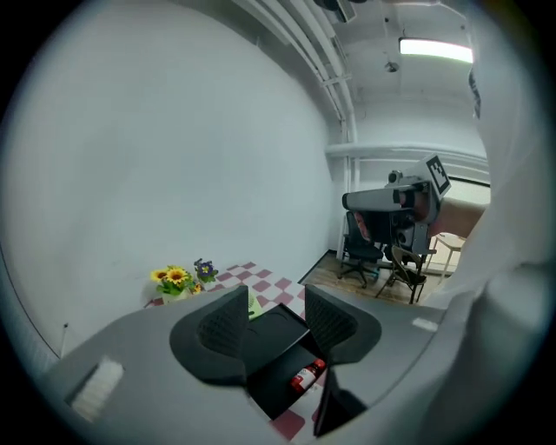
how far away is pixel (301, 156) from the camera in this shot
Tell me briefly. The distance from the camera to pixel (301, 156) is 4.4 ft.
how far away is pixel (197, 256) from the camera in this shot
Tell me briefly. The distance from the camera to pixel (197, 256) is 2.1 ft.
how far away is pixel (372, 274) from the camera in this shot
Tell me briefly. The distance from the camera to pixel (372, 274) is 5.9 ft.
